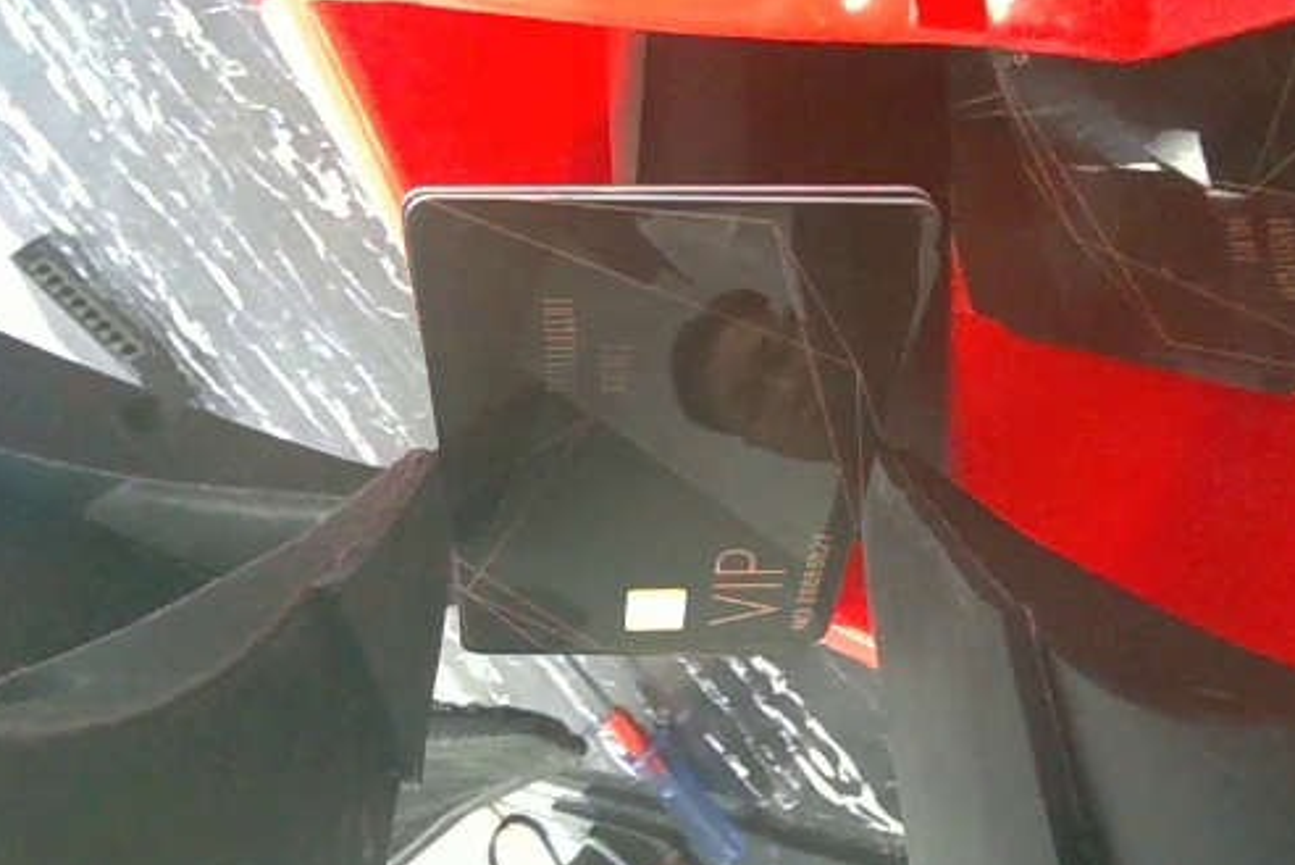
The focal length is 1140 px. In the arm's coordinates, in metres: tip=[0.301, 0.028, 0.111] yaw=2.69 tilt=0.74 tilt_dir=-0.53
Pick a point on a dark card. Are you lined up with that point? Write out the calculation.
Dark card: pixel (665, 324)
Where the gripper would land if lowered vertically: (619, 456)
Gap right in the image ≈ 0.005 m
Gap up in the image ≈ 0.026 m
Image right, in the arm's axes = (cos(yaw), sin(yaw)) = (cos(2.69), sin(2.69)) = (-0.900, 0.436)
Image up, in the arm's axes = (-sin(yaw), cos(yaw)) = (-0.436, -0.900)
Move = gap right * image right + gap up * image up = 0.005 * (-0.900, 0.436) + 0.026 * (-0.436, -0.900) = (-0.016, -0.021) m
New position = tip + move = (0.301, 0.028) + (-0.016, -0.021) = (0.285, 0.007) m
Distance to move = sqrt((-0.016)^2 + (-0.021)^2) = 0.026 m
Lined up (within 0.02 m)? 0.026 >= 0.02, so no
